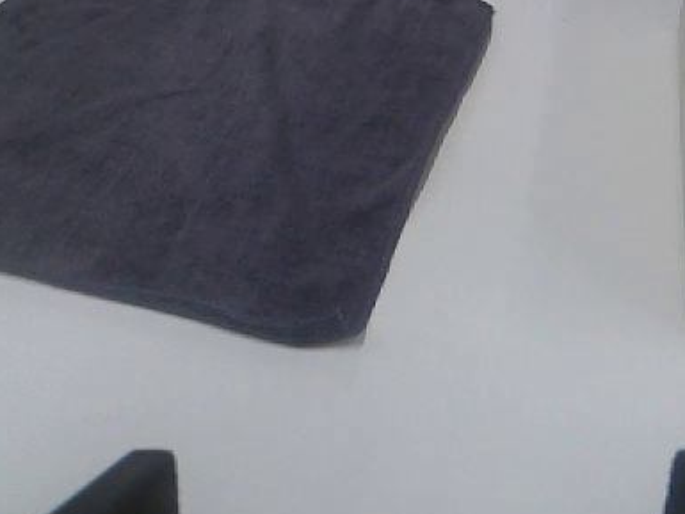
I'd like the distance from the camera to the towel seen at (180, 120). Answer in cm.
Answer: 56.1 cm
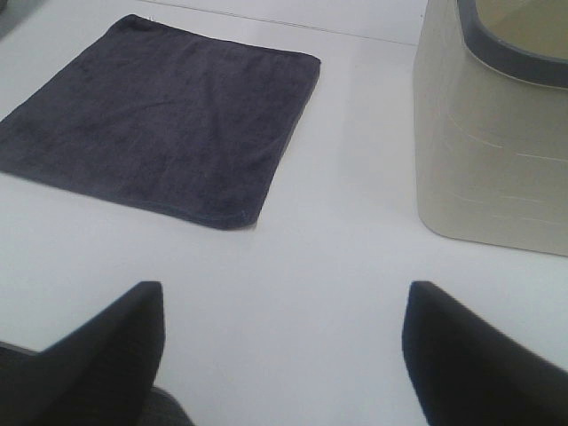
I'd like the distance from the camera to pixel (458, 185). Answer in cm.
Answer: 38.2 cm
